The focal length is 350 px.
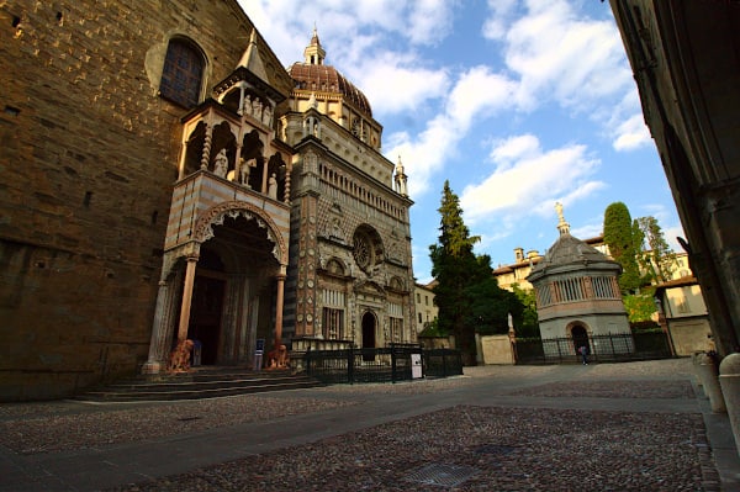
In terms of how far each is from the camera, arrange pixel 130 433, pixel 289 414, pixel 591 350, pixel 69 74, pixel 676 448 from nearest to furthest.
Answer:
1. pixel 676 448
2. pixel 130 433
3. pixel 289 414
4. pixel 69 74
5. pixel 591 350

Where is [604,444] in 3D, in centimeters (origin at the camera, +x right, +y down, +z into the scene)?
(212, 179, 318)

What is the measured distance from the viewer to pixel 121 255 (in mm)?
11961

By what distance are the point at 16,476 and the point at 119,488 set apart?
1.13m

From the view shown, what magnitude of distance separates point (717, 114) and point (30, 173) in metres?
15.5

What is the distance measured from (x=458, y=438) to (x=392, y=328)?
19368mm

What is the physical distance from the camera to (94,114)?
39.5ft

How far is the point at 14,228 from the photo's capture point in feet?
31.9

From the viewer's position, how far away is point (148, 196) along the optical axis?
13.1 m

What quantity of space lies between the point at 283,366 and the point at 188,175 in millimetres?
8165

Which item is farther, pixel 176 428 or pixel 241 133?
pixel 241 133

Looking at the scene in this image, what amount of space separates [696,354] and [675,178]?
398cm

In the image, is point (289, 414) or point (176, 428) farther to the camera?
point (289, 414)

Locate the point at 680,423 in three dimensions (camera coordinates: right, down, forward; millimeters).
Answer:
(3362, 1925, 3826)

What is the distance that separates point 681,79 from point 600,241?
56303 millimetres

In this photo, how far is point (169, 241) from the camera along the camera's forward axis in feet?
42.4

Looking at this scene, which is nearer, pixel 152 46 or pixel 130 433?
pixel 130 433

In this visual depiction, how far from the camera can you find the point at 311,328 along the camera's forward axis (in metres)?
16.6

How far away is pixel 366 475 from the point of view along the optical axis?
262cm

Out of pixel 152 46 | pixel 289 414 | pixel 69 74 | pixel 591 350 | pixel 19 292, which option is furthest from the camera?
pixel 591 350

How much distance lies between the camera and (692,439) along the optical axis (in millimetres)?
3125

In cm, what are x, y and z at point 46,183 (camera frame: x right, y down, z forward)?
(-968, -188, 1055)

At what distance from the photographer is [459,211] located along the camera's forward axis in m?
31.7
